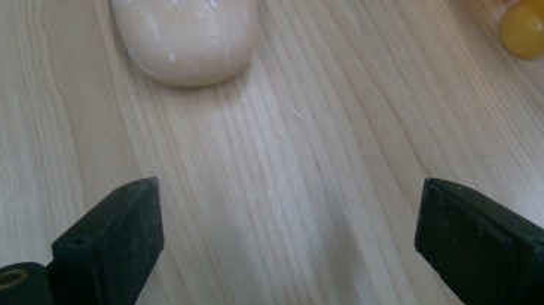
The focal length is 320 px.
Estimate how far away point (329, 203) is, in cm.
13.3
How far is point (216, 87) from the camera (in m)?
0.142
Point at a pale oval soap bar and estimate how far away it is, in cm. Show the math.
Pixel: (189, 37)
Edges: (124, 43), (254, 43)
Size in the image = 254 − 124 = 130 px
Actual size ≈ 5.4 cm
Distance = focal length × actual size / size in the image = 320 × 5.4 / 130 = 13.3 cm
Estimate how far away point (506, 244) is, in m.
0.064
